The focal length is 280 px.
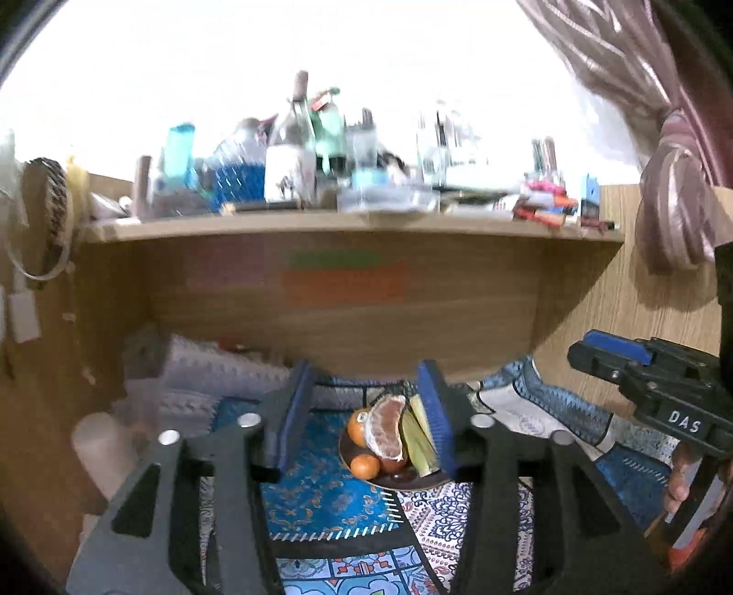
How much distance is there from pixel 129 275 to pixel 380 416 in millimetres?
449

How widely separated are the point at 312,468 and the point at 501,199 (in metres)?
0.424

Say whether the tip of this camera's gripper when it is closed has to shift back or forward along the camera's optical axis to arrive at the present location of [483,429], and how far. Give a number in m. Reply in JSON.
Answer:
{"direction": "back", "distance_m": 0.057}

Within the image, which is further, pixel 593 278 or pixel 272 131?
pixel 593 278

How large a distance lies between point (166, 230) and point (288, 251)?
24.2cm

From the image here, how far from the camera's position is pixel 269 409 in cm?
8.8

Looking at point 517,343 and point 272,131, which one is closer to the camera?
point 272,131

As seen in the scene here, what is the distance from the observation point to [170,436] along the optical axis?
0.063m

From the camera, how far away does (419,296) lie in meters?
0.498

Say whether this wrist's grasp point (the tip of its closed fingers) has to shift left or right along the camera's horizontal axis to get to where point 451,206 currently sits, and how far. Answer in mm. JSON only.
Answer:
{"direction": "right", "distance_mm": 87}

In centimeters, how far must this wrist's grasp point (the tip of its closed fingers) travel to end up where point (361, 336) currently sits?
36.8

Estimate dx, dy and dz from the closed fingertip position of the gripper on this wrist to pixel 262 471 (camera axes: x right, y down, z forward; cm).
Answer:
(-2.9, 1.5, -6.6)

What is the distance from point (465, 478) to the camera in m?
0.065

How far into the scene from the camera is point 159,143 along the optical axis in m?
0.357

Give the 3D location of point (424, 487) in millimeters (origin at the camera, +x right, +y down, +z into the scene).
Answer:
(74, 244, 293)

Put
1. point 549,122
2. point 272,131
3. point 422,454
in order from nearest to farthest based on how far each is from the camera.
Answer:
point 272,131
point 422,454
point 549,122

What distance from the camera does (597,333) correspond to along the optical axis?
6.16 inches

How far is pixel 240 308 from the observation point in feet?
1.467

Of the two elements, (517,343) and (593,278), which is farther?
(517,343)

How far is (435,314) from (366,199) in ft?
1.103

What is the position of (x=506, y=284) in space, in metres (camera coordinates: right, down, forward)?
(0.285, -0.022, 0.523)

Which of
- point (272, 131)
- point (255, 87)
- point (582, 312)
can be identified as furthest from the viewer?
point (582, 312)

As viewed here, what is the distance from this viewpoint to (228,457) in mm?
61

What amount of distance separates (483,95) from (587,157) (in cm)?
25.0

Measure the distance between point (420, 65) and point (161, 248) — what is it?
1.932 ft

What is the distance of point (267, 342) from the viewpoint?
1.541 feet

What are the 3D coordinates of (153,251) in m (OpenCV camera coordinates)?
(-0.376, -0.079, 0.388)
